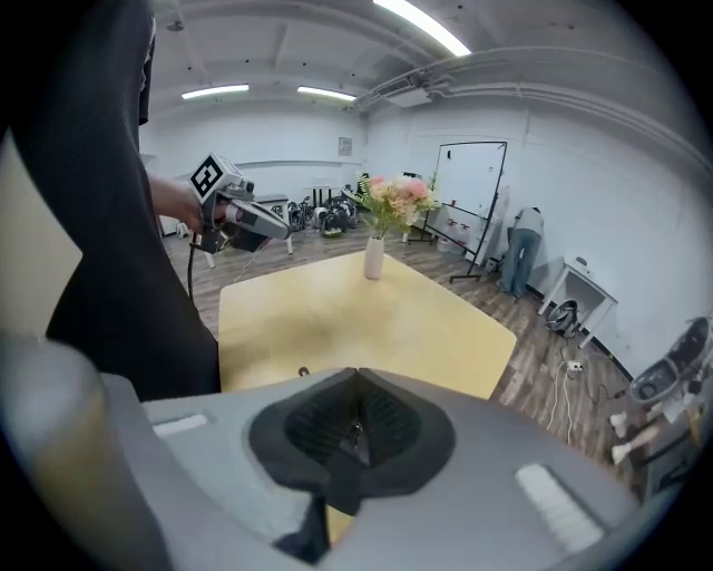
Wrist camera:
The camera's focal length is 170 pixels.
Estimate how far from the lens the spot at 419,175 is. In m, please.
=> 3.258 m
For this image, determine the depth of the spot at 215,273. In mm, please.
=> 1806 mm
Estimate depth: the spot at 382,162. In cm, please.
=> 424.8 cm
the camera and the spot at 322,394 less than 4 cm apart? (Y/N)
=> N
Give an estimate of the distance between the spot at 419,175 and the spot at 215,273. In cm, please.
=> 422.7 cm
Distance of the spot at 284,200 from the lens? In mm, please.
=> 1939 mm
